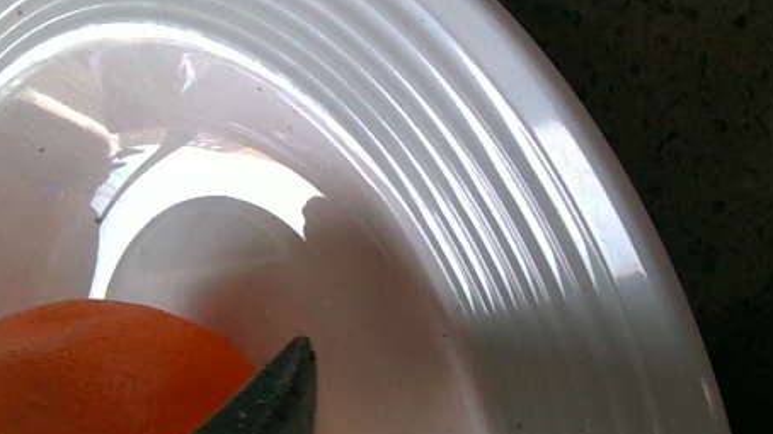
Q1. Would the right arm have the shorter reach to the plate seen at [215, 97], if arms stood at the photo's left and right edges?
A1. no

Q2. Relative to the orange seen at [50, 409], which way, left or right in the camera view, is the gripper's sideways misalignment?
A2. right

Q3. Going by the picture, should the orange seen at [50, 409] be shifted left or right to make it more off-centre?
A3. left

